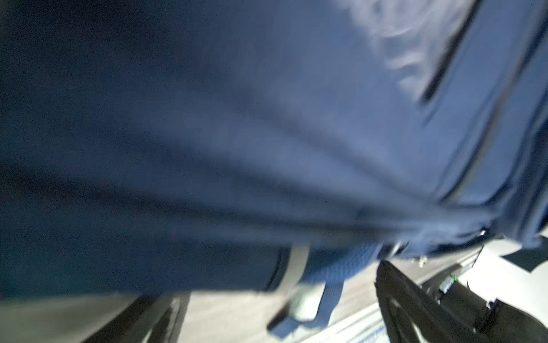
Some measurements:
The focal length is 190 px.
From where the picture was taken, the point at (100, 314) is about 8 cm away.
The range from the camera to the point at (222, 307) is 11 cm.
Comparing how far the point at (484, 314) and the point at (288, 325) are from the camera, the nearer is the point at (288, 325).
The direct distance between the point at (100, 314) and the point at (396, 275) works out to 12 cm.
Going straight from the point at (288, 325) to the point at (151, 316) covers 12 cm.
A string stretched from the point at (222, 307) to the point at (430, 320) would measure 10 cm.
